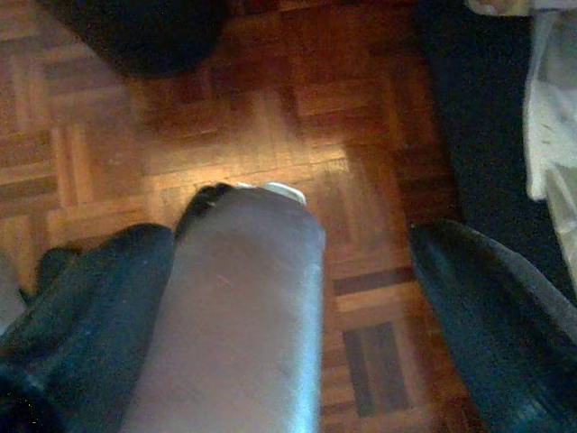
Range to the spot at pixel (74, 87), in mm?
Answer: Depth: 617mm.
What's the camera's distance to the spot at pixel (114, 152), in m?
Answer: 0.604m from the camera.
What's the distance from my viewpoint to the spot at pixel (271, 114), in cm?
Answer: Around 62.0cm.
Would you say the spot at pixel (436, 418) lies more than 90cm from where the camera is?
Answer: No
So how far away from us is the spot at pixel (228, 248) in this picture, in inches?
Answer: The spot at pixel (228, 248) sits about 5.6in away.
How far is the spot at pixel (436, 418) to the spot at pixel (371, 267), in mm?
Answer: Approximately 275mm.
